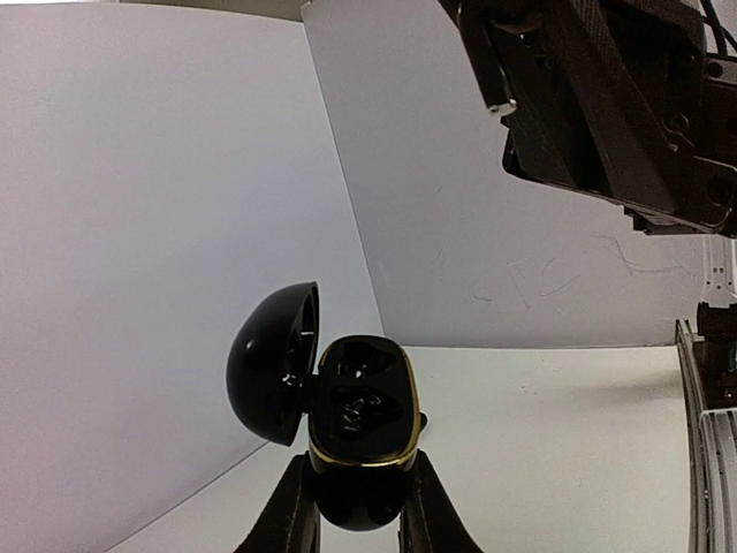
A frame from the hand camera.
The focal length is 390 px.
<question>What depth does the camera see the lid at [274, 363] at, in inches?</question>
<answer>It's roughly 3.1 in from the lens.</answer>
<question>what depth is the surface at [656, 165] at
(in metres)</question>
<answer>Somewhere near 0.075 m.</answer>
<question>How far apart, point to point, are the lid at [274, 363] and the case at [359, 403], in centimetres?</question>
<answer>approx 1.9 cm</answer>
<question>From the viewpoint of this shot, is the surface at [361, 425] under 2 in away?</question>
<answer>no</answer>
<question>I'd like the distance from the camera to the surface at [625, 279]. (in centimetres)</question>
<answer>It's about 66.6 cm away.</answer>
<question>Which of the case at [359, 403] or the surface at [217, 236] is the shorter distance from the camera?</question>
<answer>That's the case at [359, 403].</answer>
